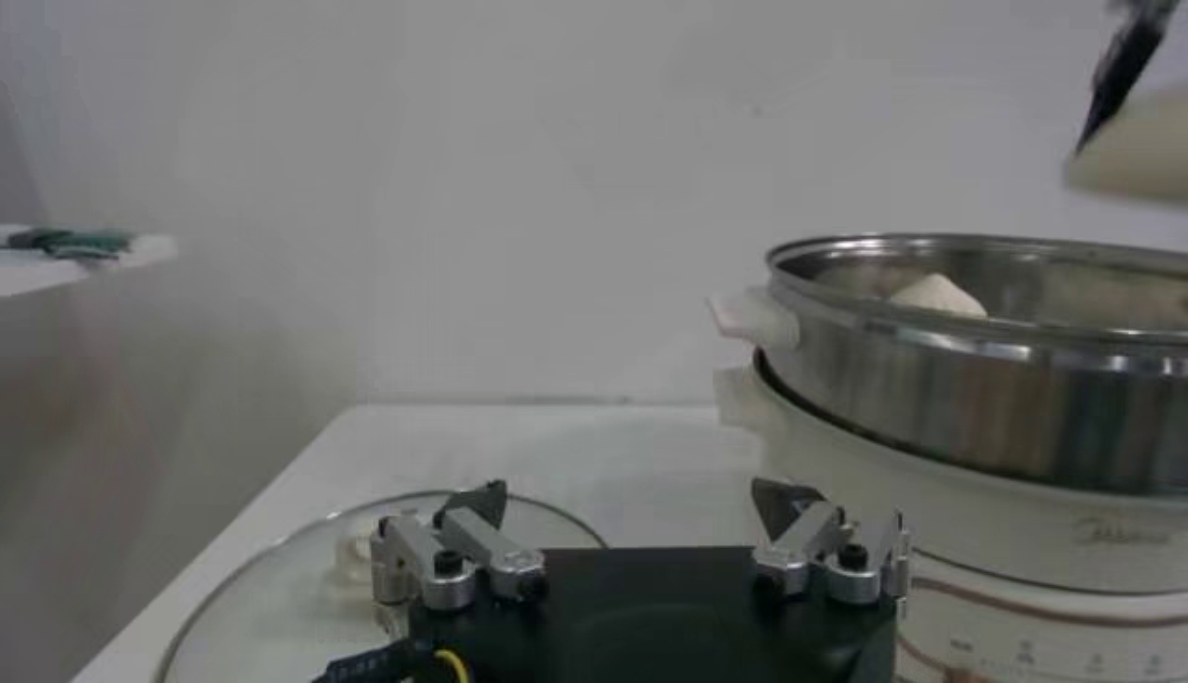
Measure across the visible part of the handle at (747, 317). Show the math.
Real span ≈ 4.6 cm
Edge pixels: (713, 317), (795, 317)
Span in pixels = 795 − 713 = 82 px
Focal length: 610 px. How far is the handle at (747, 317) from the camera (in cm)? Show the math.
Distance = focal length × real span / span in pixels = 610 × 4.6 / 82 = 34.2 cm
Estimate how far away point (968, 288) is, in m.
0.482
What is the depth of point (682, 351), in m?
0.703
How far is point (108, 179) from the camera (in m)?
0.657
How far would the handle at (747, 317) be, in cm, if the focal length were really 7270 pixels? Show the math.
Distance = focal length × real span / span in pixels = 7270 × 4.6 / 82 = 407.8 cm
